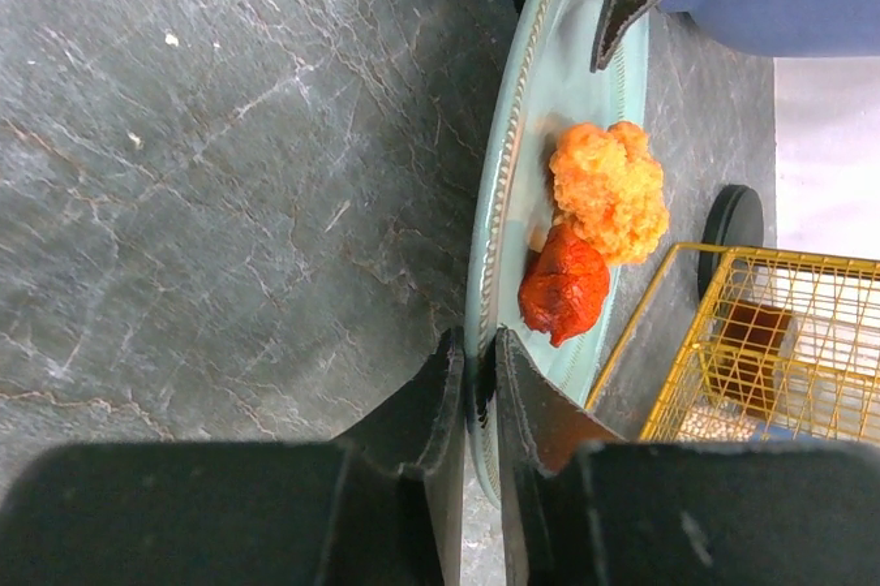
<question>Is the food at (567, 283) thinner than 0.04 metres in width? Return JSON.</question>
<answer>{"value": true}</answer>
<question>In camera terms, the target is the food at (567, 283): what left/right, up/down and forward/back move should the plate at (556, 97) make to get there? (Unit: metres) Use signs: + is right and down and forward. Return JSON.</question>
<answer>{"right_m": 0.001, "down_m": 0.066, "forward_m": -0.018}</answer>
